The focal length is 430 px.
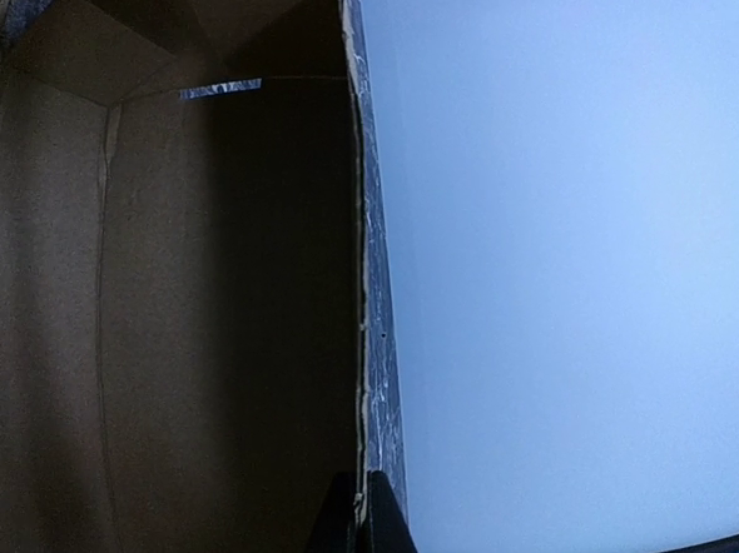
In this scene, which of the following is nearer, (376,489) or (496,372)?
(376,489)

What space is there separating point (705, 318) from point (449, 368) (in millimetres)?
426

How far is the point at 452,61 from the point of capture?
594mm

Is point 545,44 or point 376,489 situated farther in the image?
point 545,44

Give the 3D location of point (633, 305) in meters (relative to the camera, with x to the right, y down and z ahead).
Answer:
(0.395, 0.045, 0.560)

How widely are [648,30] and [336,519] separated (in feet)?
2.53

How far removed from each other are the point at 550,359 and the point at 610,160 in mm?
310

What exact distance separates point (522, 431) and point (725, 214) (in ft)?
1.56

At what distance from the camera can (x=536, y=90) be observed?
1.866 ft

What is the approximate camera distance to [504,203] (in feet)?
1.96

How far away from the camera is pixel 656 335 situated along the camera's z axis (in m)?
0.55

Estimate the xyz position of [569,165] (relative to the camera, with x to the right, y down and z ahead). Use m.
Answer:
(0.293, -0.161, 0.568)

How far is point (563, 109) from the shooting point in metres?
0.56

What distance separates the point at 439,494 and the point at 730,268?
0.61 metres

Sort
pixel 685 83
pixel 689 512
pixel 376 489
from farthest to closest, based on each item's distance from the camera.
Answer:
pixel 689 512, pixel 685 83, pixel 376 489

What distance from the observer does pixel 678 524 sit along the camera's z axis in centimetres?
55.0

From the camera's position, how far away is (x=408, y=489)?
0.66 m

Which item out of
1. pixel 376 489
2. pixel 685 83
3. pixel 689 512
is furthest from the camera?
pixel 689 512

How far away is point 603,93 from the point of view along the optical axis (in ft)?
1.78

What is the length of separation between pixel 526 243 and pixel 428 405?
0.944ft

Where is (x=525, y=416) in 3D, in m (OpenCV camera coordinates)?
(0.241, 0.215, 0.611)

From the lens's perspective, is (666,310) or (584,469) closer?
(666,310)

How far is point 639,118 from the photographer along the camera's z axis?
0.53 m
